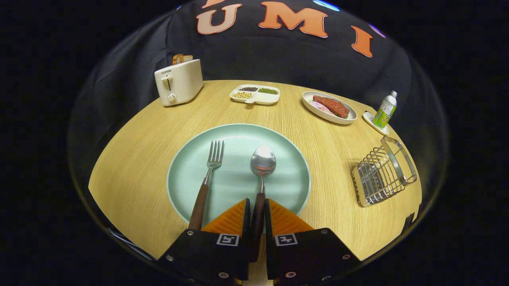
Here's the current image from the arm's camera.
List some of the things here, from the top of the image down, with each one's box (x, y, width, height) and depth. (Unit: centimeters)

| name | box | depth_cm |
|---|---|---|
| white toaster | [154, 59, 49, 47] | 29.2 |
| white divided tray | [229, 84, 51, 21] | 36.5 |
| white oval plate | [302, 91, 55, 34] | 40.1 |
| red cooked meat | [313, 95, 36, 23] | 35.0 |
| mint green plate | [167, 124, 144, 102] | 17.1 |
| silver fork | [188, 141, 36, 89] | 20.0 |

